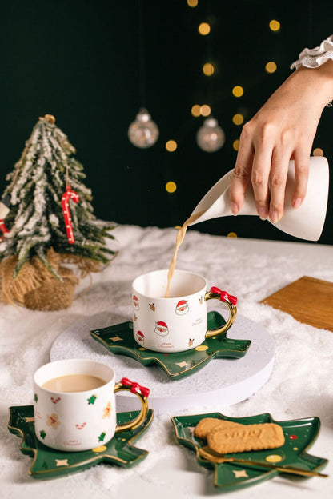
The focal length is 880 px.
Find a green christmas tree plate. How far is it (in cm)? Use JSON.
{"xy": [172, 361], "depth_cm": 100.7}
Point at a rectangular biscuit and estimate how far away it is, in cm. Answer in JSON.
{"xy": [246, 438], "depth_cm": 86.1}
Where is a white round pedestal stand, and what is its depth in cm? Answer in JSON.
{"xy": [182, 390], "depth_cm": 96.5}
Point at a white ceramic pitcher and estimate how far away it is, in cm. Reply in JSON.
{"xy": [291, 217], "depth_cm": 99.4}
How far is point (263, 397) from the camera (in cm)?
98.9
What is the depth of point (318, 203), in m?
0.977
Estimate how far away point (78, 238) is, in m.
1.297
